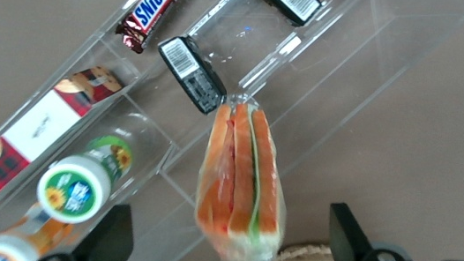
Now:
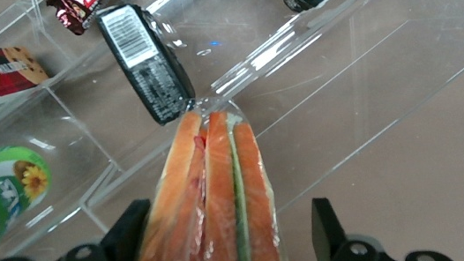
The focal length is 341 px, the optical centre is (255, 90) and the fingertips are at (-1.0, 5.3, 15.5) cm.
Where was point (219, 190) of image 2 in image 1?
[242, 151]
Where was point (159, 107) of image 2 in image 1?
[202, 102]
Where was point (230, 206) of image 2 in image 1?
[249, 160]
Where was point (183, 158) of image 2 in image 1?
[220, 134]
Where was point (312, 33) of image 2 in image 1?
[309, 37]
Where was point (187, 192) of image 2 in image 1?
[224, 153]
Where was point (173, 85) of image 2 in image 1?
[211, 87]
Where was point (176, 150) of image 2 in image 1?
[216, 129]
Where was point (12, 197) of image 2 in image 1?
[114, 167]
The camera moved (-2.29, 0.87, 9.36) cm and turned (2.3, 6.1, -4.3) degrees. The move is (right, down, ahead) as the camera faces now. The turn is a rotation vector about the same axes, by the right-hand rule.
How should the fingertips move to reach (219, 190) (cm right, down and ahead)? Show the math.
Same point in image 1: (242, 151)
Lens distortion: small
Corrected for the turn = (242, 151) rotated by (-2.3, -6.1, 4.3) degrees = (200, 163)
Parallax in y = 163 - 190 = -27 px
Pixels from centre = 163 - 90 = 73 px
Depth = (focal length * move down - pixels from centre * move ahead) / parallax = (341 * 0.87 - 73 * 9.36) / (-27) = (296.67 - 683.28) / (-27) = -386.61 / (-27) = 14.3 cm
Right of the camera = (x - centre x) * depth / focal length = (219 - 255) * 14.3 / 341 = -1.5 cm
Down from the camera = (y - centre y) * depth / focal length = (190 - 90) * 14.3 / 341 = 4.2 cm
Offset = (right, down, depth) - fingertips = (-1.5, 4.2, 14.3) - (-1.0, 5.3, 15.5) = (-0.5, -1.1, -1.2) cm
Between the fingers? maybe
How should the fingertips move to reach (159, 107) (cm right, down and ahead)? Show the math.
Same point in image 1: (202, 102)
Lens distortion: small
Corrected for the turn = (202, 102) rotated by (-2.3, -6.1, 4.3) degrees = (163, 111)
Parallax in x = 163 - 159 = 4 px, too small to triangulate
Depth by eye ≈ 19.9 cm
Right of the camera = (x - centre x) * depth / focal length = (159 - 255) * 19.9 / 341 = -5.6 cm
Down from the camera = (y - centre y) * depth / focal length = (107 - 90) * 19.9 / 341 = 1.0 cm
Offset = (right, down, depth) - fingertips = (-5.6, 1.0, 19.9) - (-1.0, 5.3, 15.5) = (-4.6, -4.3, 4.4) cm
Between the fingers? no
